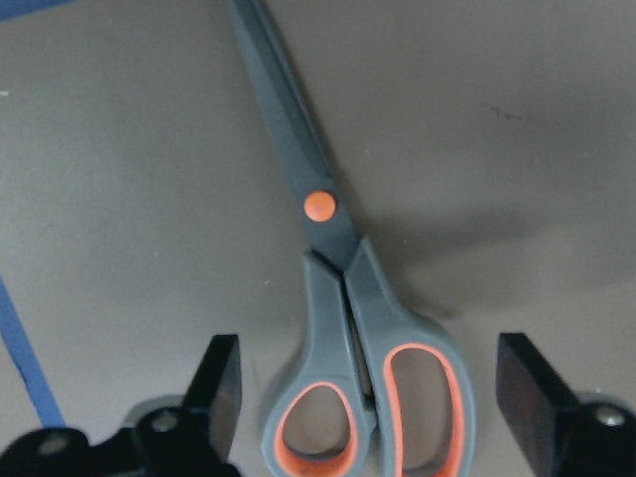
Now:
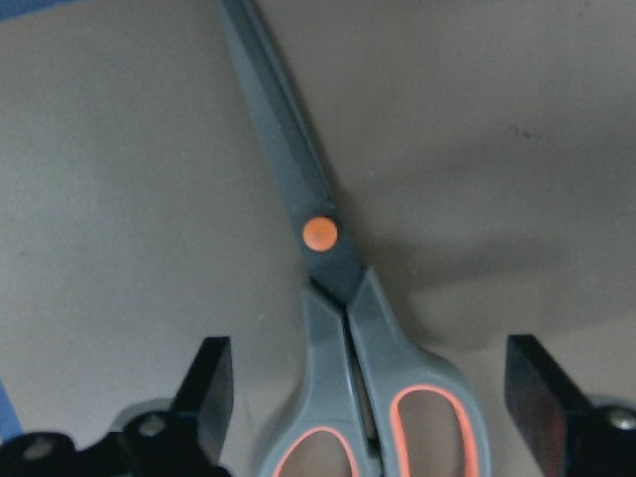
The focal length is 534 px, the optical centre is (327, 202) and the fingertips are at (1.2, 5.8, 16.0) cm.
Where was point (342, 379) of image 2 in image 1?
[340, 339]
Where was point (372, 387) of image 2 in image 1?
[367, 346]
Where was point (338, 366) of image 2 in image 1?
[337, 327]
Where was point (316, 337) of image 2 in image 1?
[317, 301]
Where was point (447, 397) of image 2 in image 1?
[435, 355]
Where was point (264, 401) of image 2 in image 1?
[270, 359]
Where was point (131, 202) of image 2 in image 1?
[148, 178]
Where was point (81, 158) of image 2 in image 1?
[102, 138]
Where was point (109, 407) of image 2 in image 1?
[129, 367]
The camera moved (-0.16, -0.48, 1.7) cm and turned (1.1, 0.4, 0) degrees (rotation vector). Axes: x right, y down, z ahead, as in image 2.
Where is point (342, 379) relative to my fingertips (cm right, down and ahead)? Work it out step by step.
Same point in image 1: (340, 339)
Lens distortion: small
With the camera's turn undone = (340, 339) rotated by (-1.1, -0.4, 0) degrees = (336, 350)
Disparity in y = 350 - 379 = -29 px
Pixels from centre = 350 - 202 = 148 px
Depth = (focal length · move down - pixels from centre · move ahead) / disparity = (534 · (-0.48) - 148 · 1.7) / (-29) = (-256.32 - 251.6) / (-29) = -507.92 / (-29) = 17.5 cm
Right of the camera = (x - centre x) · depth / focal length = (342 - 327) · 17.5 / 534 = 0.5 cm
Down from the camera = (y - centre y) · depth / focal length = (379 - 202) · 17.5 / 534 = 5.8 cm
From the fingertips = (right, down, depth) - fingertips = (0.5, 5.8, 17.5) - (1.2, 5.8, 16.0) = (-0.7, 0.0, 1.5) cm
If I closed now, would that point be between the fingertips? maybe
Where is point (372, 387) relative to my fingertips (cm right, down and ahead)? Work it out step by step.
Same point in image 1: (367, 346)
Lens distortion: small
With the camera's turn undone = (367, 346) rotated by (-1.1, -0.4, 0) degrees = (363, 357)
Disparity in y = 357 - 387 = -30 px
Pixels from centre = 357 - 202 = 155 px
Depth = (focal length · move down - pixels from centre · move ahead) / disparity = (534 · (-0.48) - 155 · 1.7) / (-30) = (-256.32 - 263.5) / (-30) = -519.82 / (-30) = 17.3 cm
Right of the camera = (x - centre x) · depth / focal length = (372 - 327) · 17.3 / 534 = 1.5 cm
Down from the camera = (y - centre y) · depth / focal length = (387 - 202) · 17.3 / 534 = 6.0 cm
From the fingertips = (right, down, depth) - fingertips = (1.5, 6.0, 17.3) - (1.2, 5.8, 16.0) = (0.3, 0.2, 1.3) cm
If I closed now, would that point be between the fingertips? maybe
